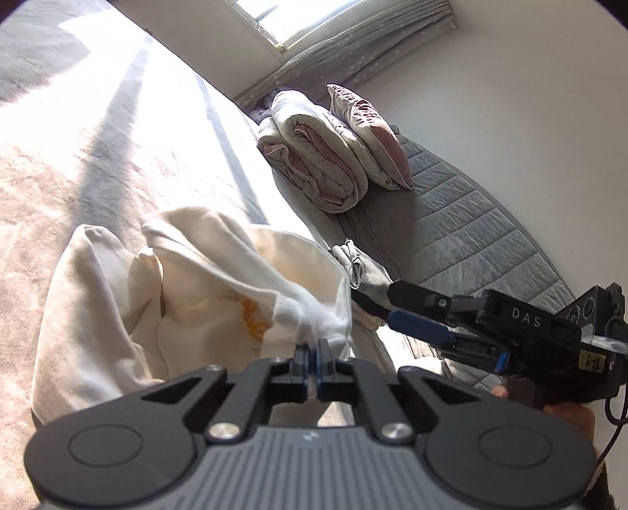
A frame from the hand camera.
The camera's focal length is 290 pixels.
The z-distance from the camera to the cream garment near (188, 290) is 7.0 in.
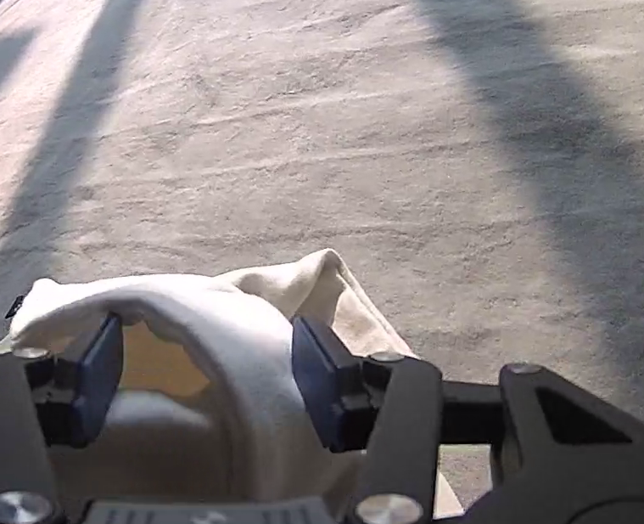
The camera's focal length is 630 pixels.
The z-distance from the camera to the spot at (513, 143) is 12.2 in.
